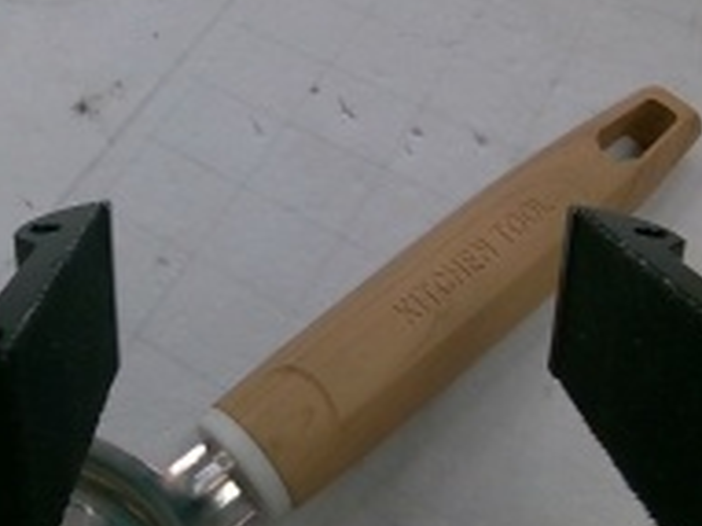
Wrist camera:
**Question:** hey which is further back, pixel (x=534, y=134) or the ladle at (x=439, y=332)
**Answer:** Of pixel (x=534, y=134) and the ladle at (x=439, y=332), the more distant from the viewpoint is pixel (x=534, y=134).

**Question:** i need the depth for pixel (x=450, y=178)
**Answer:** The z-distance from the camera to pixel (x=450, y=178) is 17.4 cm.

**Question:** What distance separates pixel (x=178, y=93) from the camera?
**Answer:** Looking through the camera, pixel (x=178, y=93) is about 17.7 cm away.

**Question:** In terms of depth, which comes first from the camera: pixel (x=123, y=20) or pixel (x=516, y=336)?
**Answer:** Between pixel (x=516, y=336) and pixel (x=123, y=20), the nearer to the camera turns out to be pixel (x=516, y=336).

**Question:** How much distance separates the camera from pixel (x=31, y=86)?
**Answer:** Measured from the camera, pixel (x=31, y=86) is 17.3 cm away.

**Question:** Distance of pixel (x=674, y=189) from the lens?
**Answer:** The distance from the camera to pixel (x=674, y=189) is 17.9 cm.

